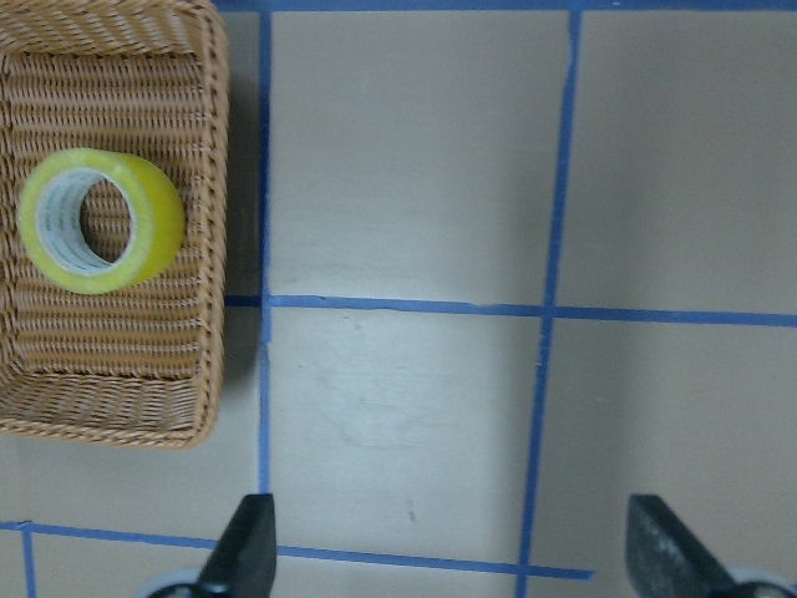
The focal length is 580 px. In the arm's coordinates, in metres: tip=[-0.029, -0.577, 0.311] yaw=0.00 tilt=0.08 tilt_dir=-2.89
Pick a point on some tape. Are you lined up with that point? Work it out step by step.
Tape: at (56, 187)
Spot straight below the gripper: (449, 317)
Error right in the picture ≈ -0.299 m
Error up in the picture ≈ 0.114 m
Picture right, in the arm's axes = (cos(yaw), sin(yaw)) = (cos(0.00), sin(0.00)) = (1.000, 0.000)
Picture up, in the arm's axes = (-sin(yaw), cos(yaw)) = (0.000, 1.000)
Move = error right · picture right + error up · picture up = -0.299 · (1.000, 0.000) + 0.114 · (0.000, 1.000) = (-0.299, 0.114) m
New position = tip + move = (-0.029, -0.577) + (-0.299, 0.114) = (-0.328, -0.463) m
Distance to move = √((-0.299)² + 0.114²) = 0.320 m
Lined up (within 0.02 m)? 0.320 ≥ 0.02, so no
